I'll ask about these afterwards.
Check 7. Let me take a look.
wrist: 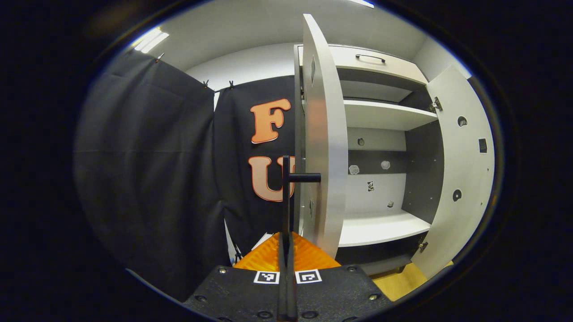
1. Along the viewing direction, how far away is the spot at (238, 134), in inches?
About 12.4 inches
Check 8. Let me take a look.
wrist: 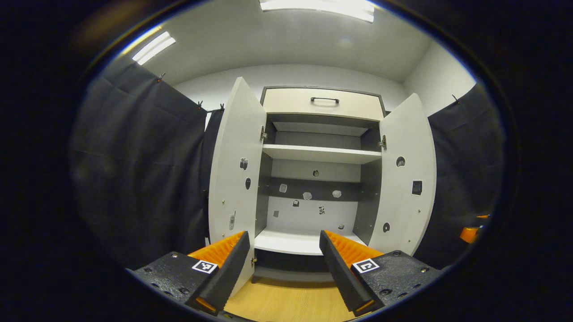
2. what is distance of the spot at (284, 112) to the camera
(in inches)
About 6.9 inches
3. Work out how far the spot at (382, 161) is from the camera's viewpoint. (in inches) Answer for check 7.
About 7.1 inches
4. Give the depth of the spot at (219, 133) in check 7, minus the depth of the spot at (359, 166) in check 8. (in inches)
4.3 inches
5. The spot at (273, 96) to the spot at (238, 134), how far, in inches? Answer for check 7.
About 5.1 inches
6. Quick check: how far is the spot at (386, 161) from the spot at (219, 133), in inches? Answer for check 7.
About 14.4 inches
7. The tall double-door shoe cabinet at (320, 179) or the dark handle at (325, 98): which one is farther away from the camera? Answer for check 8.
The tall double-door shoe cabinet
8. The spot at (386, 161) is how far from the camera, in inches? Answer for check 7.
About 7.1 inches
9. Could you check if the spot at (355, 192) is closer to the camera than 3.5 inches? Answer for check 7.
No
